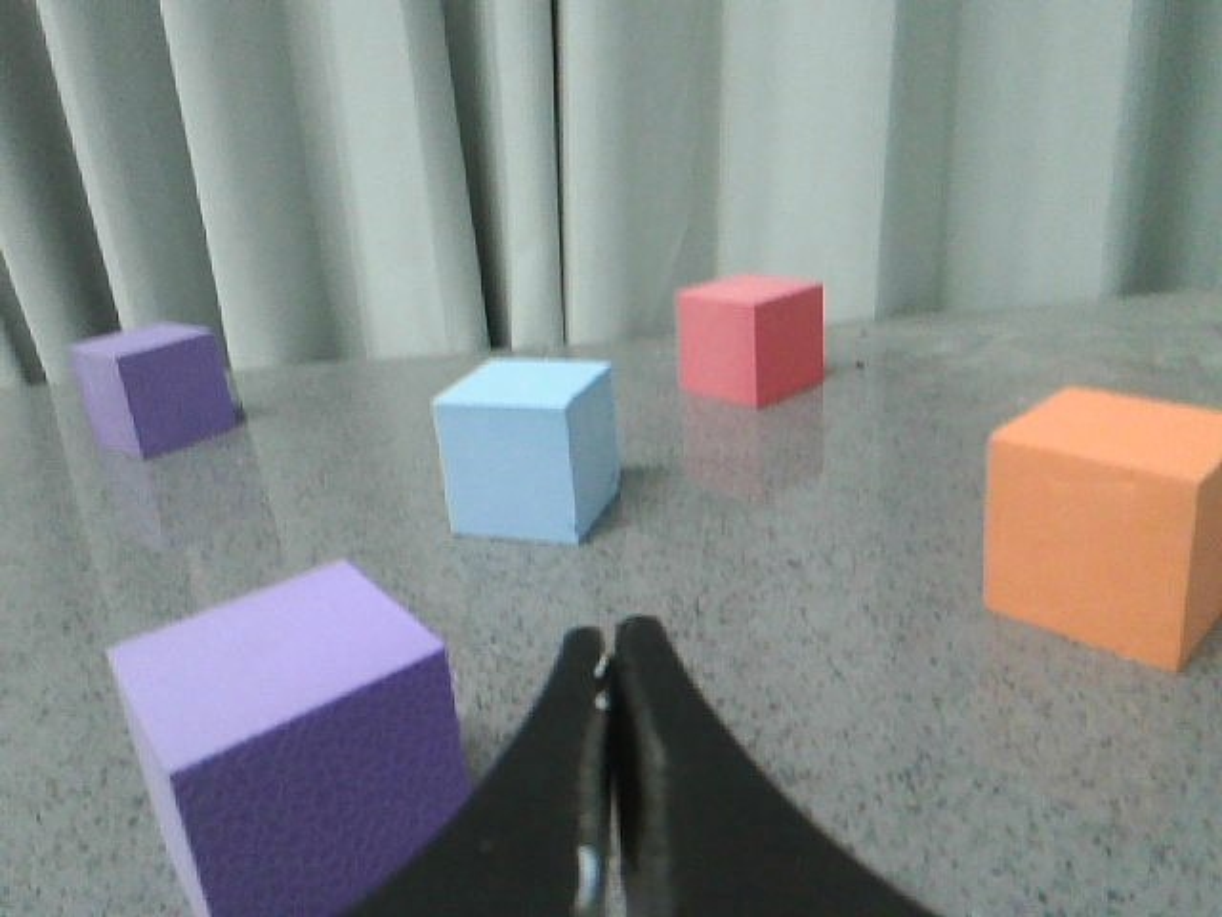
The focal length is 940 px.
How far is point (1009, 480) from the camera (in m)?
0.30
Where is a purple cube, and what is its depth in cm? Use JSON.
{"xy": [291, 711], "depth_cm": 19.6}
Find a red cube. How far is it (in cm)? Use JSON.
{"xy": [749, 325], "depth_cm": 51.4}
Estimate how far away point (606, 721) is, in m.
0.09
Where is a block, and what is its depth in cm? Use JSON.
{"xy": [1104, 482], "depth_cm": 27.6}
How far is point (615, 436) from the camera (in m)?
0.43
